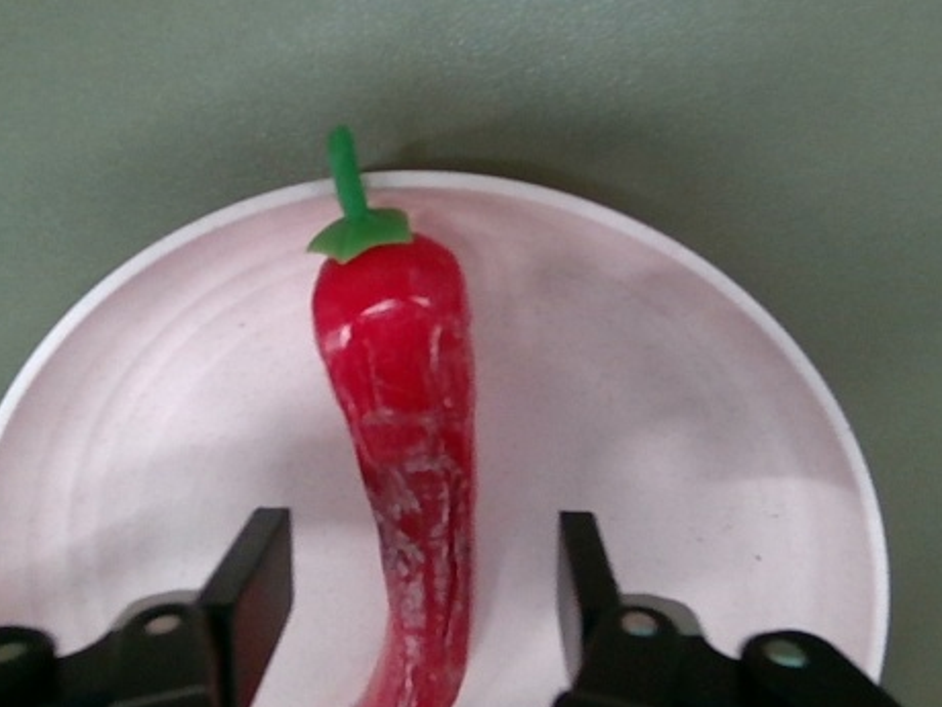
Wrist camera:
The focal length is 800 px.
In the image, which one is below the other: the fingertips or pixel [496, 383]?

the fingertips

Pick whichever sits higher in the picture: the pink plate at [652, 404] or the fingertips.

the pink plate at [652, 404]

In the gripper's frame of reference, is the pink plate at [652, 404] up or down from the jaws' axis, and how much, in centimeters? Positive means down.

-2.7

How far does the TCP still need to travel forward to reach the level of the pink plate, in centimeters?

1.4

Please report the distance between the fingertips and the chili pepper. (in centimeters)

5.5

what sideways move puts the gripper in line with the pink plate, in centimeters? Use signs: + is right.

5.0

